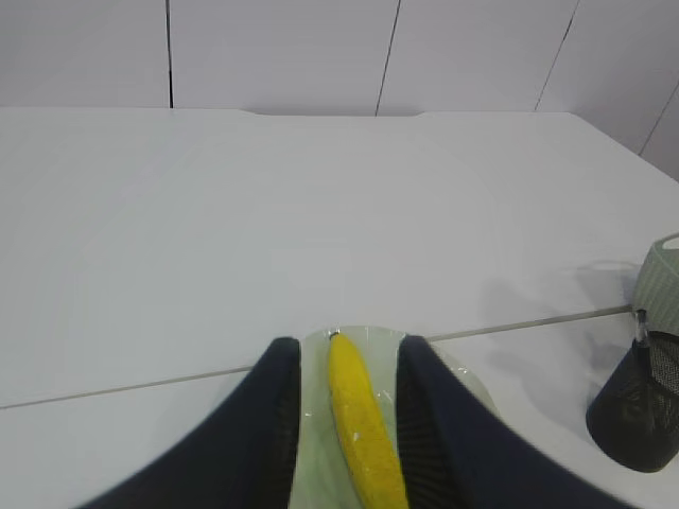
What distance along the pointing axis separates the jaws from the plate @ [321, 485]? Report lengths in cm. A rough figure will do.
roughly 23 cm
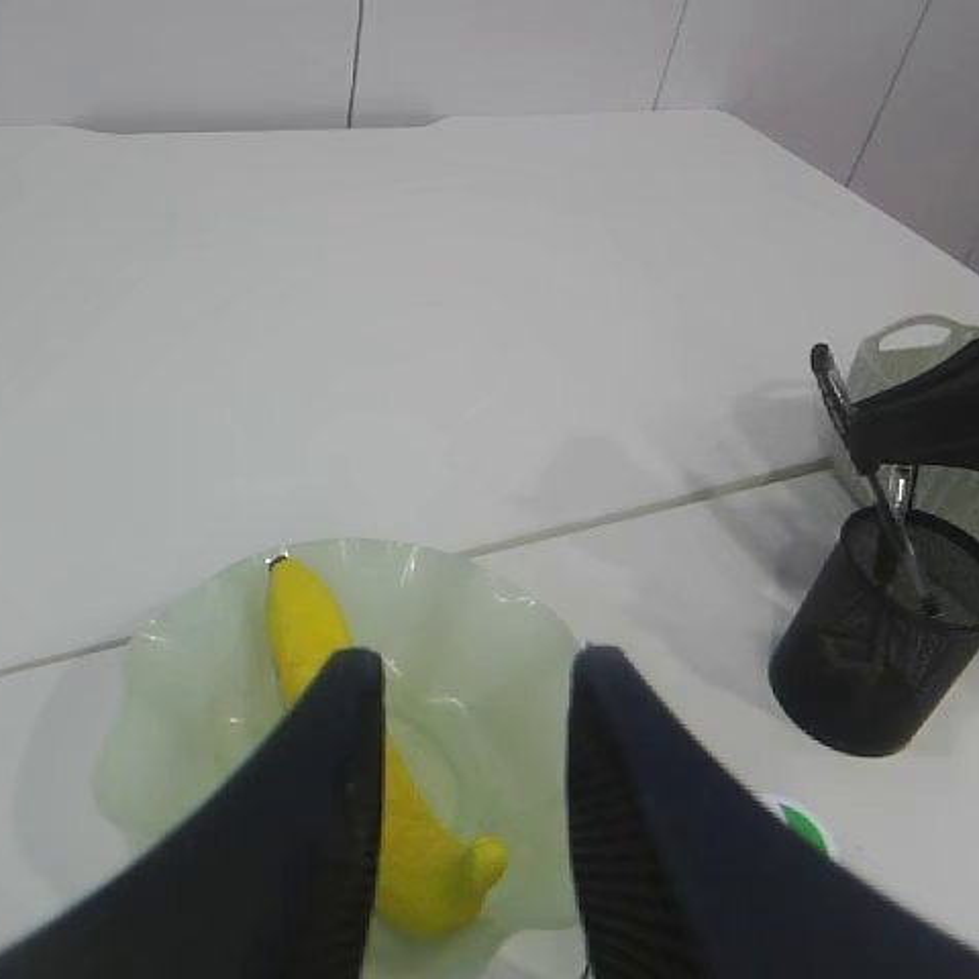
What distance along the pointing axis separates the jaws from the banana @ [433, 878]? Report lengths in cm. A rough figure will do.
roughly 19 cm
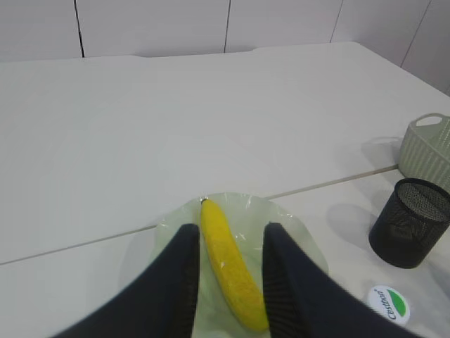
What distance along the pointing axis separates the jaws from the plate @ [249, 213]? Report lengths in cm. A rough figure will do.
roughly 34 cm
